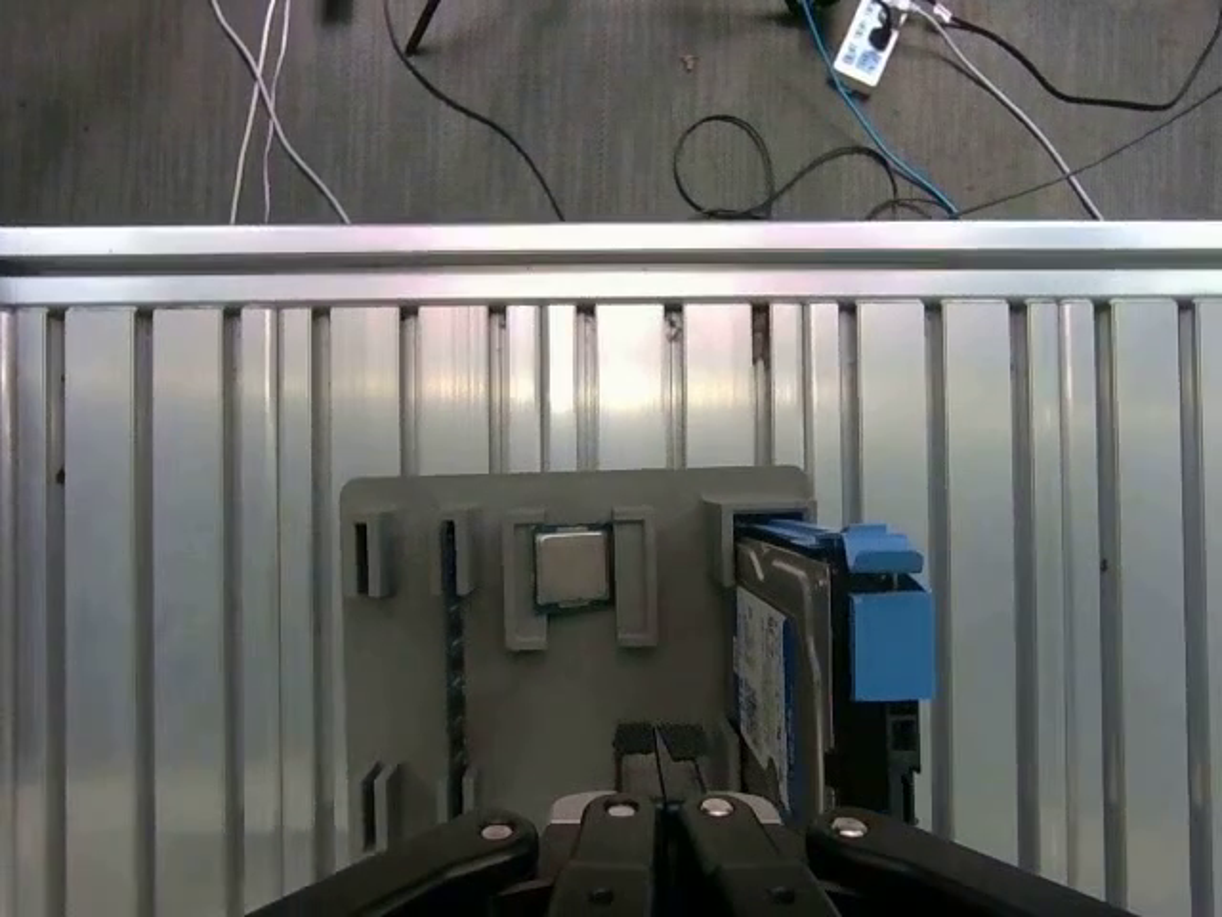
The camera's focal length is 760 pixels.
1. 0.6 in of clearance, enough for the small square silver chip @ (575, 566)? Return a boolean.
false
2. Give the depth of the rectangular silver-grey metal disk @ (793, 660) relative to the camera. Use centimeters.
21.6 cm
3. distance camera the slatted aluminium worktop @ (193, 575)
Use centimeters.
33.9 cm
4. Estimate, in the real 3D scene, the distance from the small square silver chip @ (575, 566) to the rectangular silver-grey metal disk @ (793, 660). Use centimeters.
12.7 cm
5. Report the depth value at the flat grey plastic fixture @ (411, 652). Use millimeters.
330 mm
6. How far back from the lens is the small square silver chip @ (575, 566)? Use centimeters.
32.4 cm
